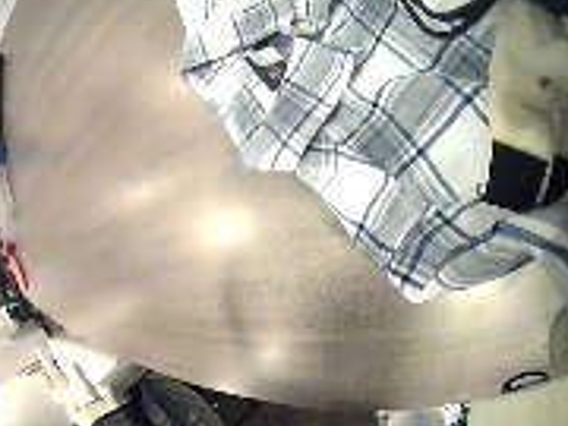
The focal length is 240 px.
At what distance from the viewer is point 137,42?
0.200m

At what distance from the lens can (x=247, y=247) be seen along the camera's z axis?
21.0 cm

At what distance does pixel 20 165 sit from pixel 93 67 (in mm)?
422

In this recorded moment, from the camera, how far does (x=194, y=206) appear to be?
8.60 inches

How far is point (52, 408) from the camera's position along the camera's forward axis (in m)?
1.825

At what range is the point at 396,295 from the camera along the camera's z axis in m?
0.181

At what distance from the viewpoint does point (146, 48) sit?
19.9cm

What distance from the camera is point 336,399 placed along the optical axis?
0.213 metres

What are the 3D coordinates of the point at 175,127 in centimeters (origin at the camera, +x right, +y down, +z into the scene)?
(-10.1, -8.6, 20.8)

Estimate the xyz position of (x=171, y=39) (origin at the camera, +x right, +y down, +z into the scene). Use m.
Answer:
(-0.099, -0.178, 0.189)

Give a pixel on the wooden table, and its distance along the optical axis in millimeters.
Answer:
(162, 266), 248 millimeters

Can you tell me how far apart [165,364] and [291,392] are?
0.692ft

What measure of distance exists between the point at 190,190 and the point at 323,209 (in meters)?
0.125

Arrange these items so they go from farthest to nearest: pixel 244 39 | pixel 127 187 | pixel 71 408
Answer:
pixel 71 408 → pixel 127 187 → pixel 244 39

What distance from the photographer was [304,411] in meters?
1.193

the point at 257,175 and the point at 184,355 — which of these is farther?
the point at 184,355

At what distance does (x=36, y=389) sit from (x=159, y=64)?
528.1cm

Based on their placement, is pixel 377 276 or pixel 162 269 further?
pixel 162 269

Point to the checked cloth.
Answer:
(351, 77)
